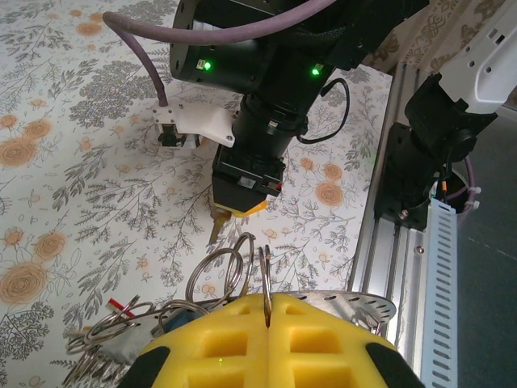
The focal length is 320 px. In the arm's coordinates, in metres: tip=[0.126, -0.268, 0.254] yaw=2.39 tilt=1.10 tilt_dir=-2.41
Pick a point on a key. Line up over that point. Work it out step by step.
Key: at (220, 214)
Where the gripper would land: (220, 387)
Error right in the image ≈ -0.014 m
Error up in the image ≈ 0.172 m
Image right, in the arm's axes = (cos(yaw), sin(yaw)) = (cos(2.39), sin(2.39)) = (-0.731, 0.683)
Image up, in the arm's axes = (-sin(yaw), cos(yaw)) = (-0.683, -0.731)
Move = error right × image right + error up × image up = -0.014 × (-0.731, 0.683) + 0.172 × (-0.683, -0.731) = (-0.107, -0.135) m
Target = tip + move = (0.126, -0.268) + (-0.107, -0.135) = (0.019, -0.403) m
Length of the move = √((-0.107)² + (-0.135)²) = 0.172 m
Lined up before moving (within 0.02 m)? 0.172 ≥ 0.02, so no
